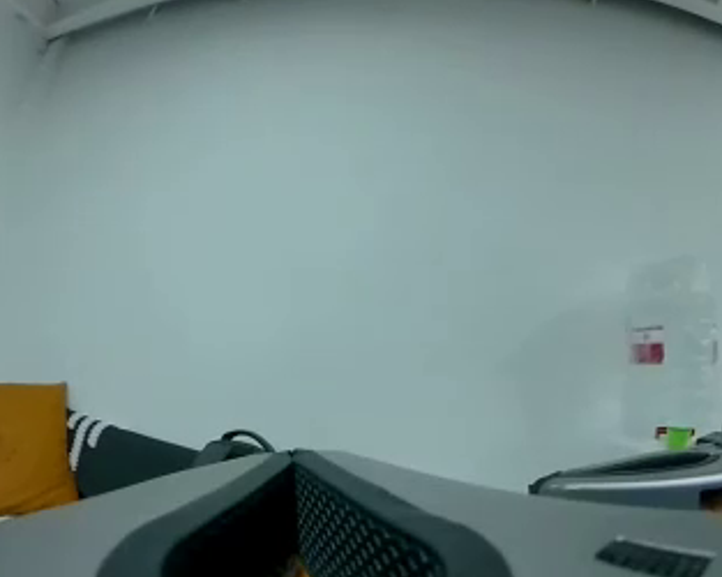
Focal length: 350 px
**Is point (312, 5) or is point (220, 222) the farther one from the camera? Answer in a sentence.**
My answer is point (312, 5).

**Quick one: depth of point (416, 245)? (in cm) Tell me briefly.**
Close to 113.6cm.

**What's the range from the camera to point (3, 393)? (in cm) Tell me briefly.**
Close to 81.1cm.

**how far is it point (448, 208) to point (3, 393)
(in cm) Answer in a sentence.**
I'd say 168.7cm.

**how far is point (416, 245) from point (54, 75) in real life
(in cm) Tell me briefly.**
Around 234.1cm, point to point.

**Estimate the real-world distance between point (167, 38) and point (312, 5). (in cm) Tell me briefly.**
Around 78.4cm, point to point.

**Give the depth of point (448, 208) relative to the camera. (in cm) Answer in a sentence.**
It's 115.4cm away.

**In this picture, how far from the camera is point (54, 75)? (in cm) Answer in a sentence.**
It's 140.3cm away.

